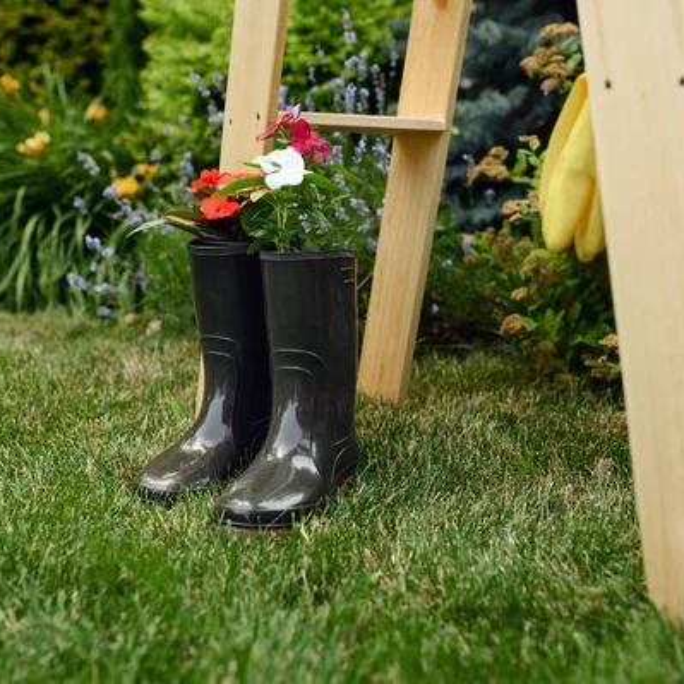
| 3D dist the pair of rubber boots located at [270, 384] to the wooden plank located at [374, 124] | 0.4 m |
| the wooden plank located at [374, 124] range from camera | 1.9 m |
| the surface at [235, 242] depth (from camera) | 1.7 m |
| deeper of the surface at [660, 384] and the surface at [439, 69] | The surface at [439, 69] |
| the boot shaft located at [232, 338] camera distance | 1.8 m |
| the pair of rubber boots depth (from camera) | 1.8 m |
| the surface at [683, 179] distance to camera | 1.3 m |
